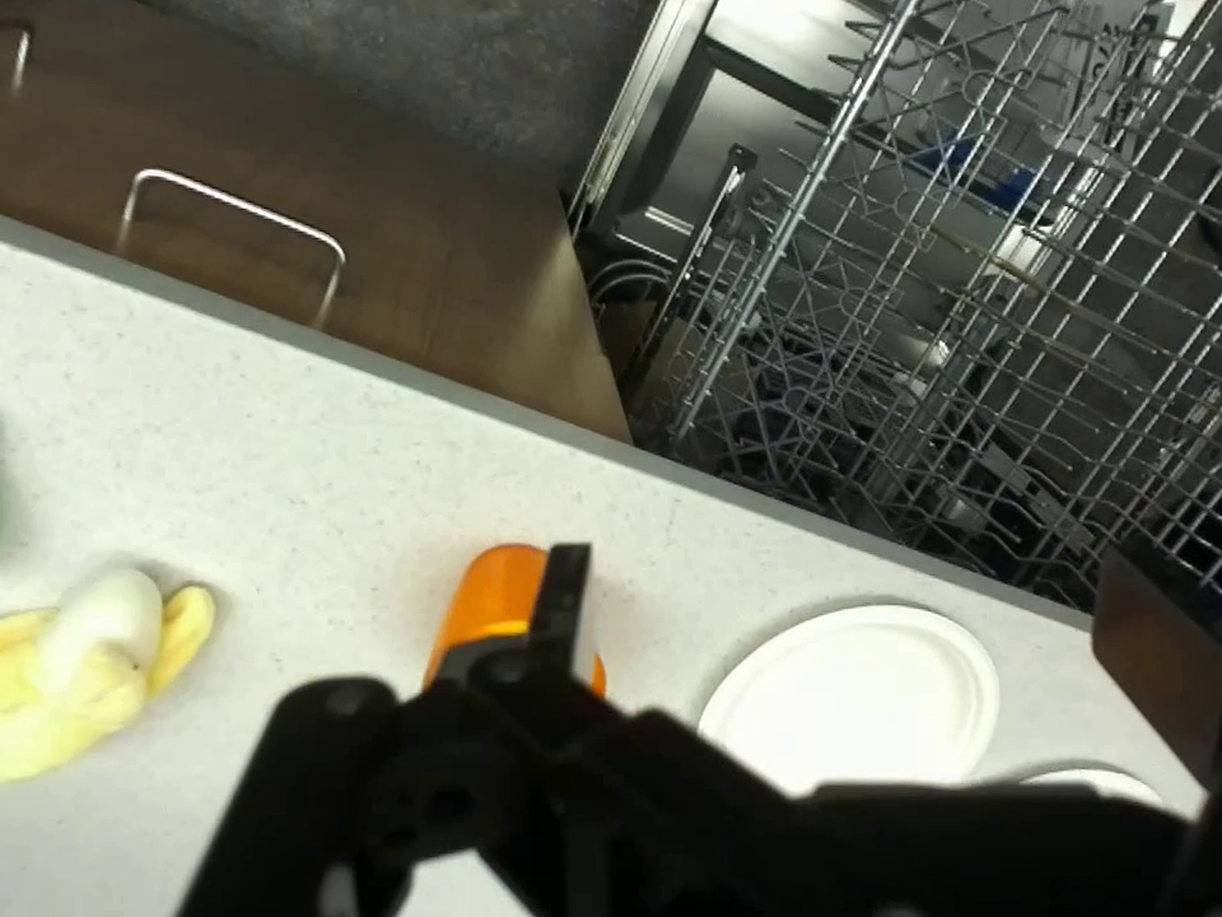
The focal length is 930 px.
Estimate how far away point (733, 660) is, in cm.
51.8
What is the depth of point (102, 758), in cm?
48.9
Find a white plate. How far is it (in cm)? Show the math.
Pixel: (859, 702)
Edges: (704, 710), (997, 688)
Span in the image = √((997 − 704)² + (710 − 688)²) = 294 px
Real span ≈ 17.2 cm
Depth = focal length × real span ÷ span in the image = 930 × 17.2 ÷ 294 = 54.4 cm
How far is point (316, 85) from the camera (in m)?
1.01
